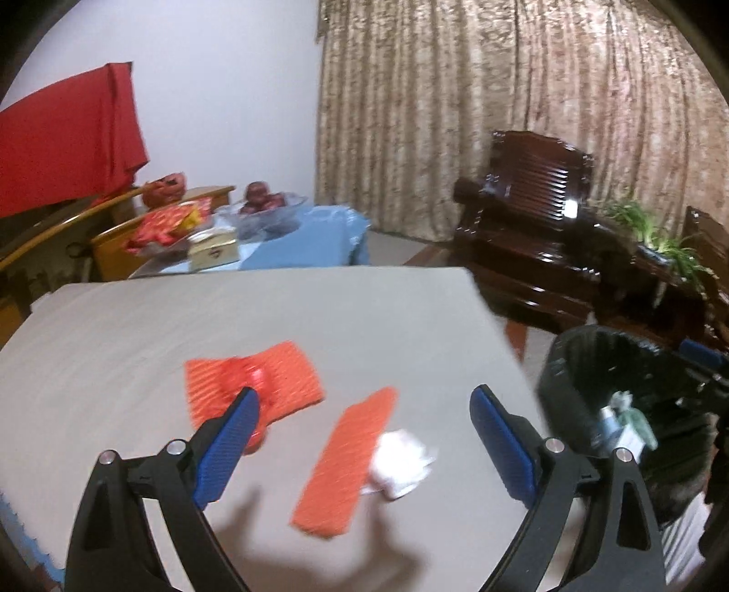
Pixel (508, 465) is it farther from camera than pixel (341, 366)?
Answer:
No.
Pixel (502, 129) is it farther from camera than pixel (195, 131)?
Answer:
Yes.
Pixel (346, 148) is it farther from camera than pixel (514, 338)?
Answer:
Yes.
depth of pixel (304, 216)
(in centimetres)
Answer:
89.7 cm.
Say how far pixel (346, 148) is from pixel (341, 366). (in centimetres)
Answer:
233.3 cm.
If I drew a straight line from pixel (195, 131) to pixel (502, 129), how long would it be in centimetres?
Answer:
200.8 cm.
